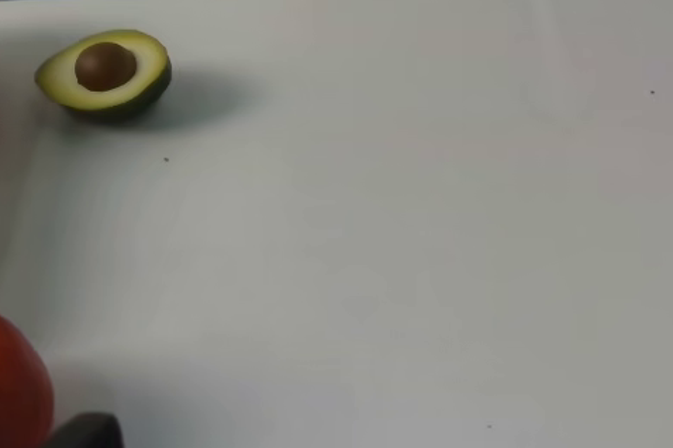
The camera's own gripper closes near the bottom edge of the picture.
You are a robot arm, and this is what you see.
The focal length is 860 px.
**Quick one: lateral offset from the jaws to the apple? Give it in millimetres.**
left: 168 mm

**How far should the end effector advance along its axis to be level with the apple? Give it in millimetres.**
about 213 mm

